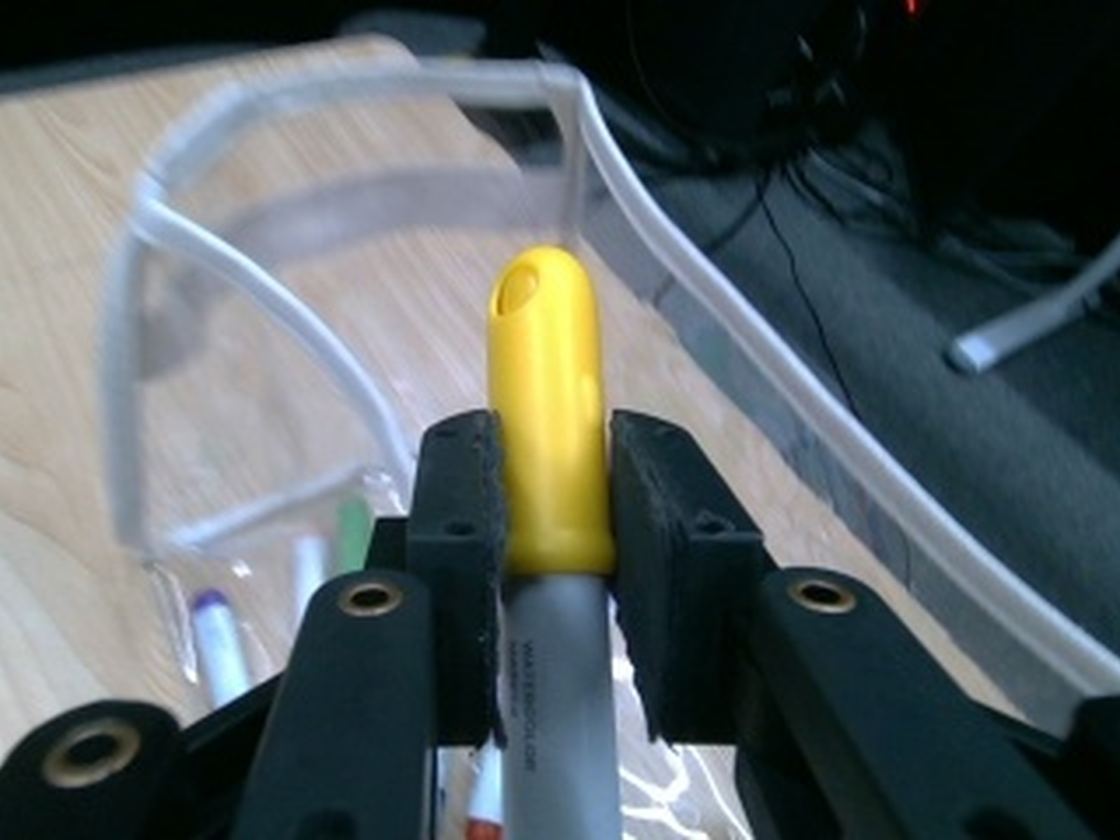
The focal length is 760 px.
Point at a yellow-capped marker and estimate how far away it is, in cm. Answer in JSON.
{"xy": [544, 306], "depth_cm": 12.2}
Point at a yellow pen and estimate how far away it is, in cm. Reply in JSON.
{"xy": [558, 764], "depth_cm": 8.7}
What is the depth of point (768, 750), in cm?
7.0
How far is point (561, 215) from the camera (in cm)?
27.6
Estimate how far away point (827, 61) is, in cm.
163.1
